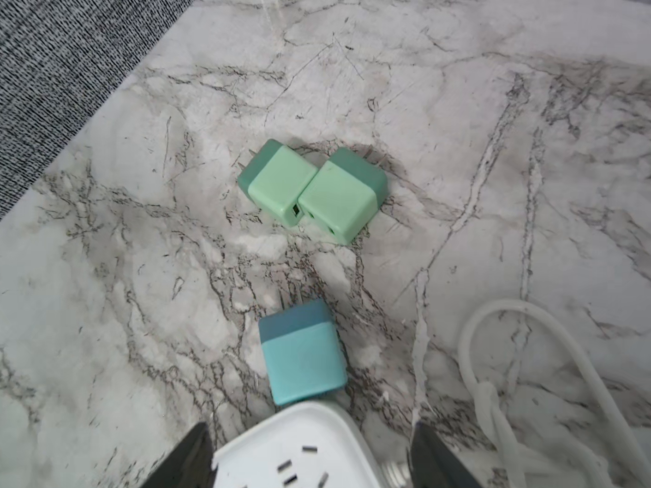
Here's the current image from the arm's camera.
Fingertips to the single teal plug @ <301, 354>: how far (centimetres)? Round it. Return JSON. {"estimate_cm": 7}
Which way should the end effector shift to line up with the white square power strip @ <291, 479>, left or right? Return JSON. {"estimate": "left"}
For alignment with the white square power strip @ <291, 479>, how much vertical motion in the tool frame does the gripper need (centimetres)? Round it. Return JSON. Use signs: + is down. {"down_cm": 6}
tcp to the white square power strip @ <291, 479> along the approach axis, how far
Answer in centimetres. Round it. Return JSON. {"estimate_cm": 3}
